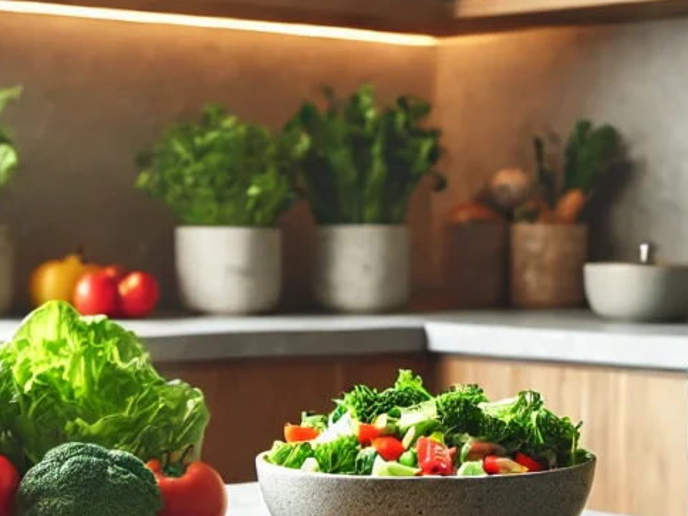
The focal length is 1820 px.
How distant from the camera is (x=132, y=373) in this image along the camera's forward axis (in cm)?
155

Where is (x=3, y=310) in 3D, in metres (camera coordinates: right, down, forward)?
(-0.65, 0.10, 3.52)

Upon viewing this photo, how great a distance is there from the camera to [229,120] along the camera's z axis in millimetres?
3597

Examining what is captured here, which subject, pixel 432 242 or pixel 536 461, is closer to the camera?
pixel 536 461

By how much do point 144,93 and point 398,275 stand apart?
26.8 inches

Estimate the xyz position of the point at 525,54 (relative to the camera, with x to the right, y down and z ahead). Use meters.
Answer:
(0.42, -0.47, 4.14)

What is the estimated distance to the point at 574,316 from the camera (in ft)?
11.7

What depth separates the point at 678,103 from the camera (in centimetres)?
380

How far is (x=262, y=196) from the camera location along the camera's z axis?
3.58m

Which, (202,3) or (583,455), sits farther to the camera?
(202,3)

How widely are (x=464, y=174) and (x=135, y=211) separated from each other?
33.3 inches

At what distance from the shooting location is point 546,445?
1216mm

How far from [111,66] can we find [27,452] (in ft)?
7.97

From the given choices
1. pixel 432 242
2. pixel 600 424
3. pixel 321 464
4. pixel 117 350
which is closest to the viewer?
pixel 321 464

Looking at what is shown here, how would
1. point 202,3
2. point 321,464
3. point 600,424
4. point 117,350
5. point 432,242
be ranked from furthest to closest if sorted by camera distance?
point 432,242 > point 202,3 > point 600,424 > point 117,350 > point 321,464

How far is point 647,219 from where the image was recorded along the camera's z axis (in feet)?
12.7

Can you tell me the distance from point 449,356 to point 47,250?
0.91m

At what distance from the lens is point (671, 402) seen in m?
2.96

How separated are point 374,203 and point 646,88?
0.65 metres

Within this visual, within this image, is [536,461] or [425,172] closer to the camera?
[536,461]

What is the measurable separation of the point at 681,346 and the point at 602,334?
8.0 inches

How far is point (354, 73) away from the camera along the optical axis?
13.9 feet

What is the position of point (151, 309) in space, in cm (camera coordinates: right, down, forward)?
(-37, 10, 352)
